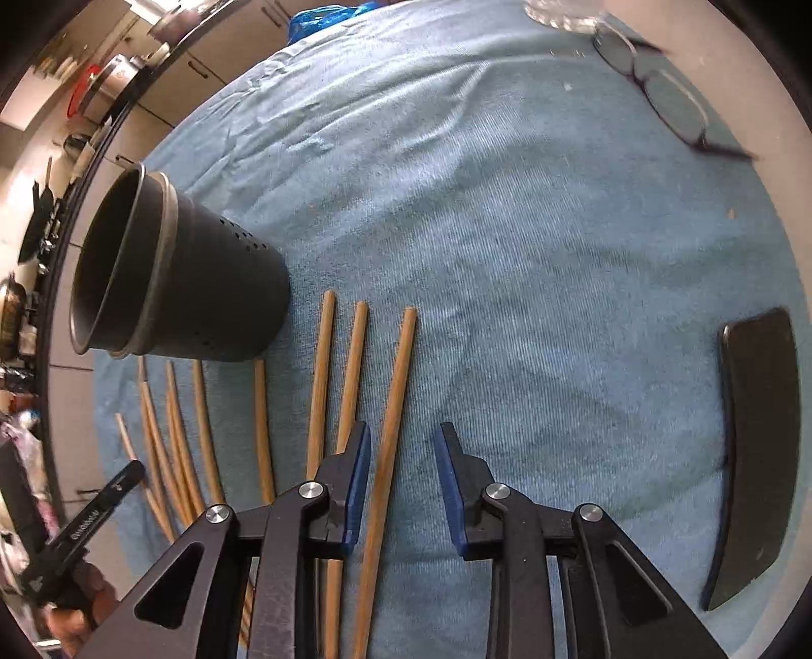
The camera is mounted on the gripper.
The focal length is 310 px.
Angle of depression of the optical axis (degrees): 70 degrees
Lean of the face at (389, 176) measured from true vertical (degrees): 90 degrees
